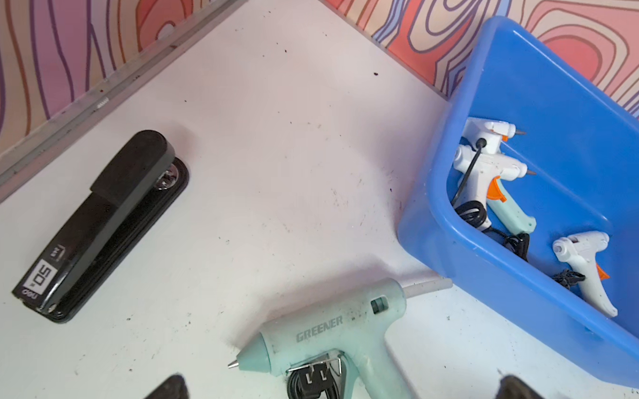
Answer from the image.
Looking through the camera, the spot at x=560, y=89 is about 40.5 cm away.
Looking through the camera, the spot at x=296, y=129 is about 38.9 cm away.
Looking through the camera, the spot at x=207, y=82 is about 37.9 cm away.
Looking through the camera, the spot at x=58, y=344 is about 25.0 cm away.
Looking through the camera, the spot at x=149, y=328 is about 27.0 cm away.
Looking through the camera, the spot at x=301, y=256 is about 33.0 cm away.
